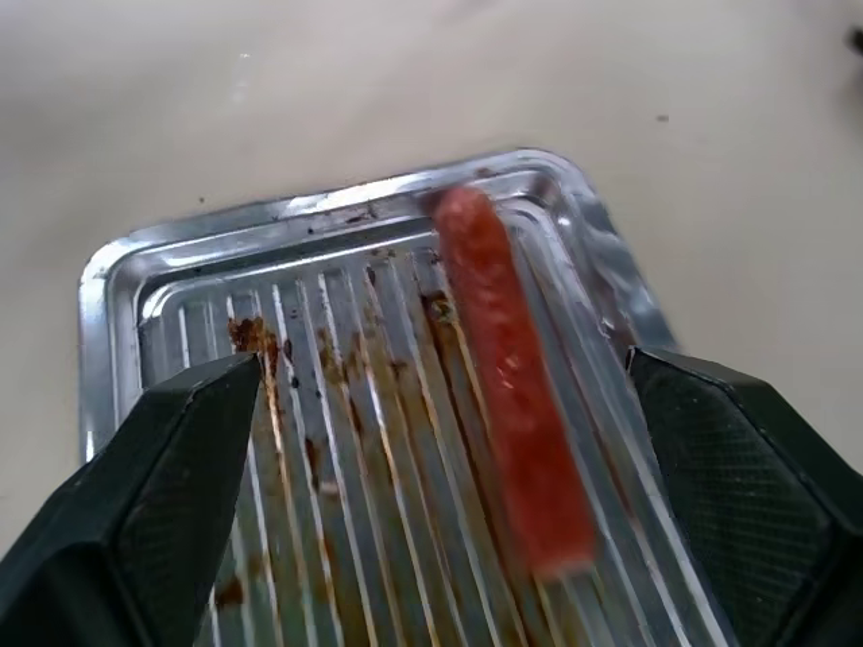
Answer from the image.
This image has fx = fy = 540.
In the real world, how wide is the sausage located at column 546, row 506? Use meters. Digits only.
0.018

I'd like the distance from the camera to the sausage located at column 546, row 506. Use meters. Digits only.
0.127

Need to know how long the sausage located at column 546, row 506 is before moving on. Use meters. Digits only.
0.107

